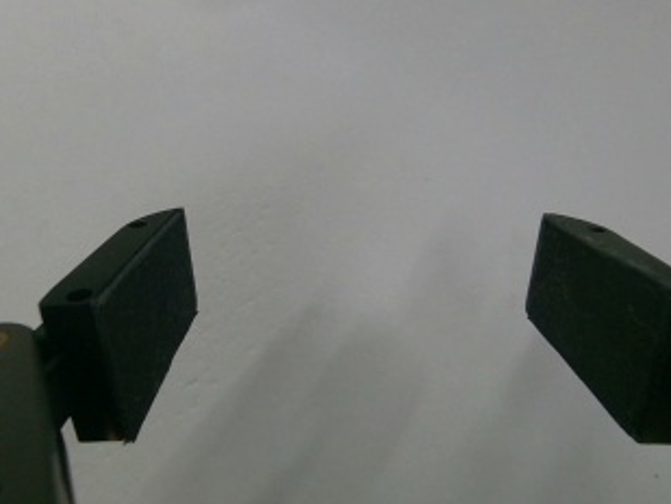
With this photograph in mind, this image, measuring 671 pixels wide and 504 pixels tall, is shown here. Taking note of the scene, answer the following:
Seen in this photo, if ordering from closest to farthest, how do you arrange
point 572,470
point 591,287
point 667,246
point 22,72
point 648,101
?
point 591,287, point 572,470, point 667,246, point 648,101, point 22,72

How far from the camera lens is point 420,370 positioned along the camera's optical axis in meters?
0.127

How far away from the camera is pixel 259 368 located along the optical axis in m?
0.130

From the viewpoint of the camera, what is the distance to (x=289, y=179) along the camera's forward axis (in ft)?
0.523

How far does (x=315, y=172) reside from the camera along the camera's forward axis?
0.160 meters

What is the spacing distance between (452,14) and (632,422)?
170 mm

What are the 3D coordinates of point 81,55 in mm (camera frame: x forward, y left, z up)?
(197, 108, 84)

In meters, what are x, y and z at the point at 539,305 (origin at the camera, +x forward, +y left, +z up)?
(0.101, -0.044, -0.011)

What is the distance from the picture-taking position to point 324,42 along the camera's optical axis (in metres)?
0.190

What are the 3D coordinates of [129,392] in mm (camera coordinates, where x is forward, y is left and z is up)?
(75, 33, -23)

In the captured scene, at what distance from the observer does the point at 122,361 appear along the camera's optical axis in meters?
0.074

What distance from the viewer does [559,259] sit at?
9.4 cm

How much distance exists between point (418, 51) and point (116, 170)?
0.402ft

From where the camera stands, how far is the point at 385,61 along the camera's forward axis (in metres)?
0.182

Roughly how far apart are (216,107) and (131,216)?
0.053 m

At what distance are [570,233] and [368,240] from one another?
0.066m

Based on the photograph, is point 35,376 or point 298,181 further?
point 298,181

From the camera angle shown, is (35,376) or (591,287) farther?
(591,287)

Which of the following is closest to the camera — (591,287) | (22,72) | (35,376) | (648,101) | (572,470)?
(35,376)

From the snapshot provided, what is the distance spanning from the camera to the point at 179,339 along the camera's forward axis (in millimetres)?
97

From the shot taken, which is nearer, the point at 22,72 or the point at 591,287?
the point at 591,287

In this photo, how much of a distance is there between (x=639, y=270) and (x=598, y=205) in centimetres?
8.1

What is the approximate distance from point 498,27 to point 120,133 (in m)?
0.153
